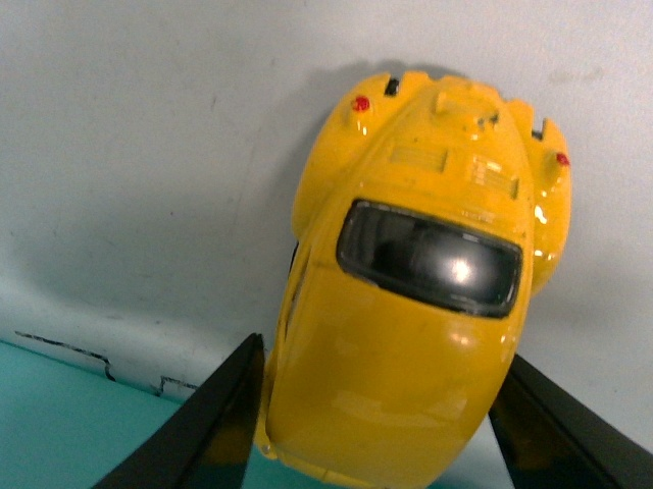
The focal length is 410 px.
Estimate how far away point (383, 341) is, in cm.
6.7
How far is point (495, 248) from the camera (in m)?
0.065
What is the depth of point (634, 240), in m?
0.083
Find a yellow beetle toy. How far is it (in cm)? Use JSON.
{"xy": [408, 307], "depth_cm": 6.5}
